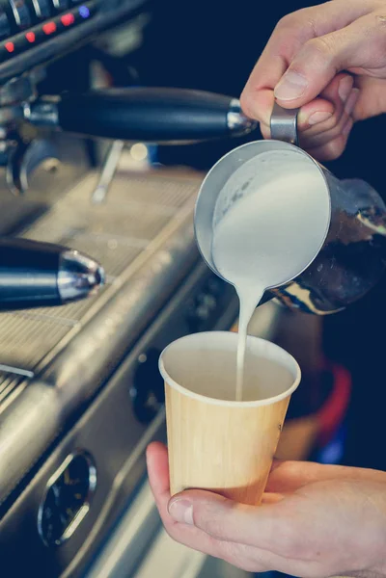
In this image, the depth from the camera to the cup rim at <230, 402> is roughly 21.4 in.
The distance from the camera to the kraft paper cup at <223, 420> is 21.8 in.
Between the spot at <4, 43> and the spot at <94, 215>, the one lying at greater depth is the spot at <94, 215>.
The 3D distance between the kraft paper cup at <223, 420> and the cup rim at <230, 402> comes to 0.6 in.
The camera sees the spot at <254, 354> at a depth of 23.9 in.
